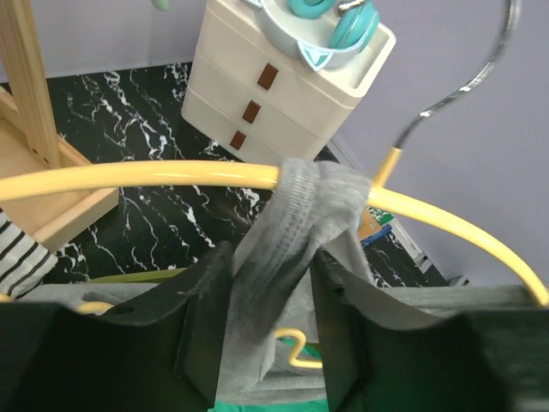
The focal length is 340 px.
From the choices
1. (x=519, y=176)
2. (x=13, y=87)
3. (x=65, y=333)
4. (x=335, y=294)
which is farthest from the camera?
(x=519, y=176)

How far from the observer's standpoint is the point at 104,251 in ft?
1.60

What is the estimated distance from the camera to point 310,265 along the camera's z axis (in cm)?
12.8

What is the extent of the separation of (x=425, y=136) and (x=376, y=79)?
16.9cm

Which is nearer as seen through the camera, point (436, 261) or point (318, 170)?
point (318, 170)

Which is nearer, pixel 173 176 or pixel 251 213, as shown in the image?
pixel 173 176

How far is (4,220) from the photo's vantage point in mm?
376

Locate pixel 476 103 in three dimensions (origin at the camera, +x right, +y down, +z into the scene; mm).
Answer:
(378, -199, 623)

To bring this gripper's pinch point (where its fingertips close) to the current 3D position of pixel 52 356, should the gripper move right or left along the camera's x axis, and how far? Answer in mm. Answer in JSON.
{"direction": "left", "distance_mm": 19}

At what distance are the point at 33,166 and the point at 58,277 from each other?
0.588 feet

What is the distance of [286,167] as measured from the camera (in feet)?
0.39

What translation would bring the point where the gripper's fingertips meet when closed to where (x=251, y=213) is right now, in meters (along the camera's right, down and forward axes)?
(-0.043, -0.012, 0.472)

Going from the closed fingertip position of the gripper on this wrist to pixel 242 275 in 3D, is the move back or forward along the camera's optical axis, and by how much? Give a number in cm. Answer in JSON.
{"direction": "back", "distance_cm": 4.5}

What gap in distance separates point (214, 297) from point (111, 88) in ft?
2.21

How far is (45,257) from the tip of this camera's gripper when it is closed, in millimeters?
381

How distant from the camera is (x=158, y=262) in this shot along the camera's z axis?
511 mm

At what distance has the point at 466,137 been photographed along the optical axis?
657 millimetres

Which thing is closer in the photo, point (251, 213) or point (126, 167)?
point (126, 167)

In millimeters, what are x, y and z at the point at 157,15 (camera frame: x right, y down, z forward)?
(-222, -362, 620)

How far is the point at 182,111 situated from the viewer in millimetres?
659

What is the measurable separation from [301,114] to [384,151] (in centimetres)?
34.3

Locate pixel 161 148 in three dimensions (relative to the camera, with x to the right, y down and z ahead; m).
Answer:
(-0.210, -0.113, 0.614)

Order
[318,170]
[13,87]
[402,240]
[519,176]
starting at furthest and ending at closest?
[402,240] → [519,176] → [13,87] → [318,170]

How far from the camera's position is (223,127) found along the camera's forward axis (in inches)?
24.91

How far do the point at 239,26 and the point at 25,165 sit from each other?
0.38m

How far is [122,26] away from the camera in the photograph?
597 mm

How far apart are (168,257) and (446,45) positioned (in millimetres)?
630
